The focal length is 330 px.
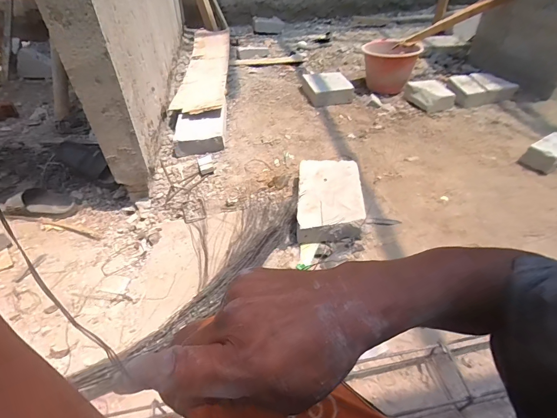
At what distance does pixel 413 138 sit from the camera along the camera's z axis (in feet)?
4.443

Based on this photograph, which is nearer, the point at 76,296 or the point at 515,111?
the point at 76,296

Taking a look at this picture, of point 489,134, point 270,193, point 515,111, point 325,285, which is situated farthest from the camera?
point 515,111

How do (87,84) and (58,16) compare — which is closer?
(58,16)

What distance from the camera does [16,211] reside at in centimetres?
107.1

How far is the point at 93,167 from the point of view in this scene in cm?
117.7

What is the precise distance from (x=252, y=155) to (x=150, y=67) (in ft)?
1.604

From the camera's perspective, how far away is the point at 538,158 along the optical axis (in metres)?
1.076

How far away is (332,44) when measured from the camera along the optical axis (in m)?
2.111

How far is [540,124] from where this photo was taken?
4.471 feet

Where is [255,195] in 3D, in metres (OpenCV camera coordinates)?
(-0.079, -0.046, 1.150)

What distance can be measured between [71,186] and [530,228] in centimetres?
147.3

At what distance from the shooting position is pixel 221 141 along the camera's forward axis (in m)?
1.312

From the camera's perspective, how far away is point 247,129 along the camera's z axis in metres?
1.437

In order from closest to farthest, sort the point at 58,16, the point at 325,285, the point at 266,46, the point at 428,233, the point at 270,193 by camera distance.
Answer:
the point at 325,285 → the point at 58,16 → the point at 428,233 → the point at 270,193 → the point at 266,46

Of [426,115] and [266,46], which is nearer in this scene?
[426,115]

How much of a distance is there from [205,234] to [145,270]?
196 mm

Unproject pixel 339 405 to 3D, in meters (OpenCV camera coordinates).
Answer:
(0.065, 0.210, 0.354)

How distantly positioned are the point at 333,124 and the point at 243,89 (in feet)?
1.686

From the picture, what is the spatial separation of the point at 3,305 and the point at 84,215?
337 millimetres

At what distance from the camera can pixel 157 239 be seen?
1029 millimetres

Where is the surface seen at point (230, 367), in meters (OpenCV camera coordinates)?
(-0.024, 0.078, 0.164)

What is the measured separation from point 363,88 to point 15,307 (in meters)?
1.663
